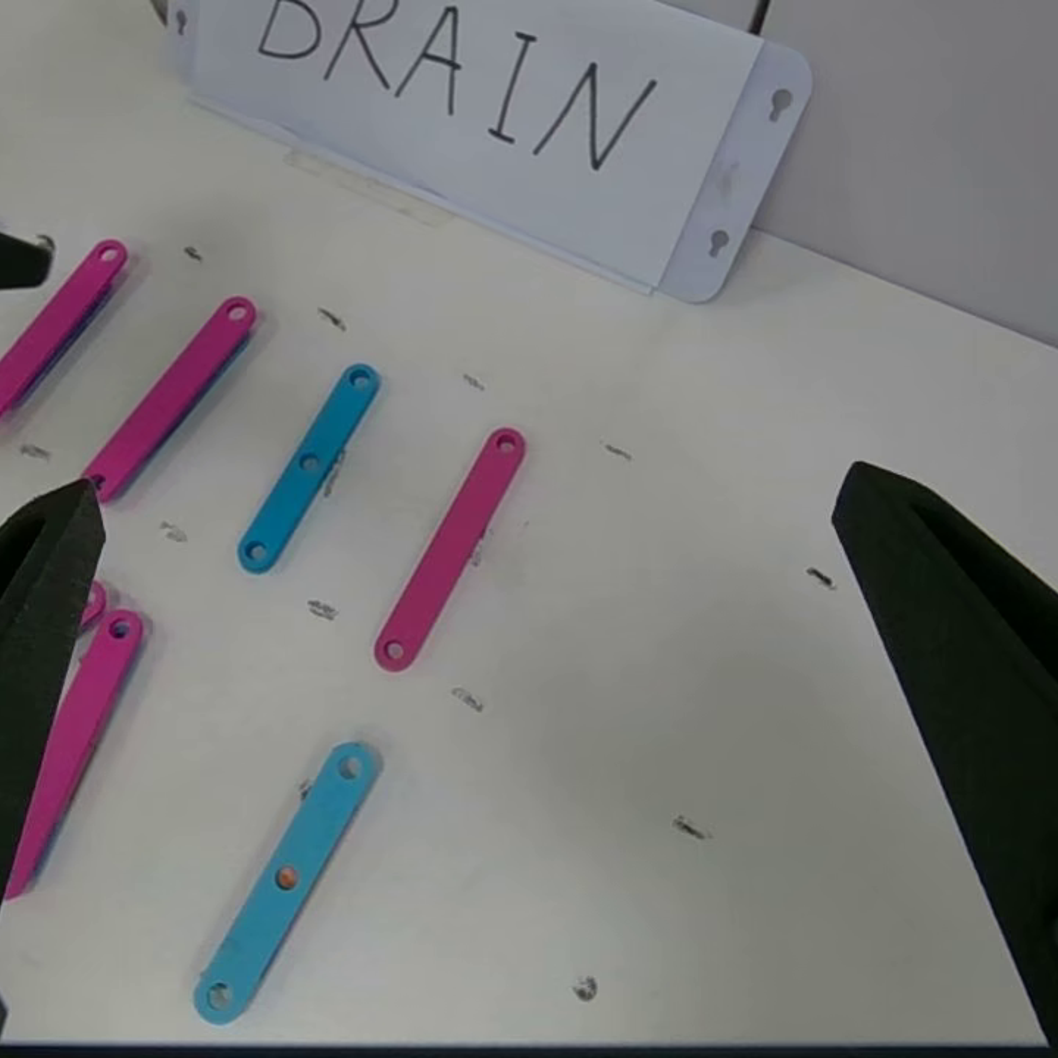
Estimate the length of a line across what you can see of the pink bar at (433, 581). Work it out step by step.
True span: about 13.0 cm
Edges: (385, 669), (516, 430)
Apparent span = sqrt((516 - 385)^2 + (669 - 430)^2) = 273 px
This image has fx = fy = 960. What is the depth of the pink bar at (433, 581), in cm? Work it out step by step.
Depth = focal length * true span / apparent span = 960 * 13.0 / 273 = 45.7 cm
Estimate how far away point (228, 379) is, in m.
0.486
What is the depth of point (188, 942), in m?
0.386
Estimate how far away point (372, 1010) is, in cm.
37.1
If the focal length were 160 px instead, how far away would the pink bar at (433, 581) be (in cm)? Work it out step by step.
Depth = focal length * true span / apparent span = 160 * 13.0 / 273 = 7.6 cm
